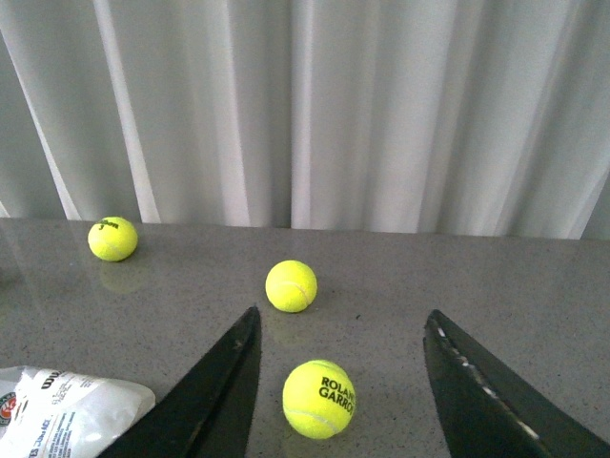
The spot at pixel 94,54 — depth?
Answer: I'd say 573 mm.
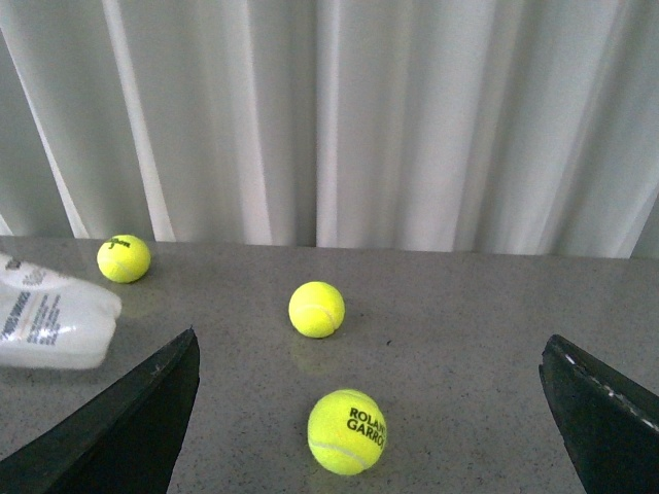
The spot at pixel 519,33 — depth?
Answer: I'd say 544 mm.
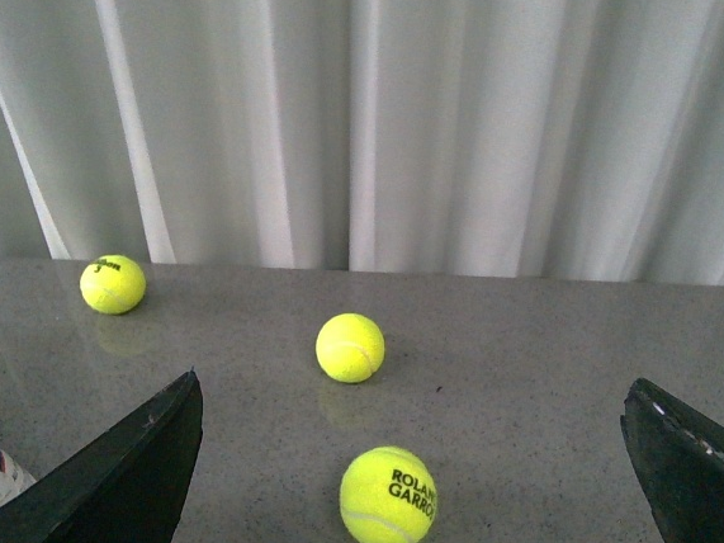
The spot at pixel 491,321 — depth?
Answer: I'd say 603 mm.
